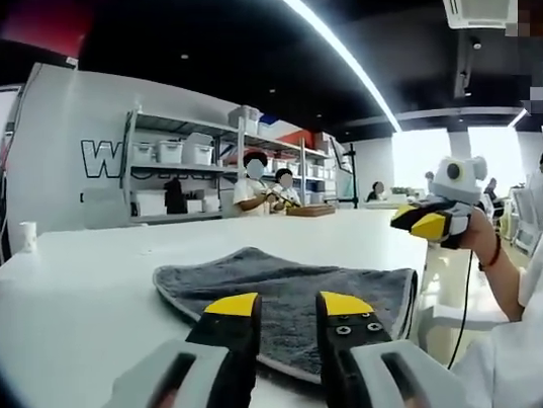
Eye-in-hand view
So how far away from us is the point at x=295, y=99 in this picture?
Answer:
12.2 ft
the grey towel seen at x=292, y=296 further from lens than the point at x=313, y=109
Answer yes or no.
Answer:
no
Tell me the distance from the viewpoint to the point at x=355, y=63.
Answer:
7.0 ft
I'd like to know which is nearer the camera: the point at x=403, y=195 or the point at x=333, y=219.
Answer:
the point at x=333, y=219
I'd like the distance from the camera to the point at x=351, y=147.
Answer:
7.6 ft
Could you estimate how far the point at x=188, y=197 is from the camera?
Answer:
9.5 ft
Distance, the grey towel seen at x=292, y=296 to the point at x=295, y=99?
Answer:
13.3 ft
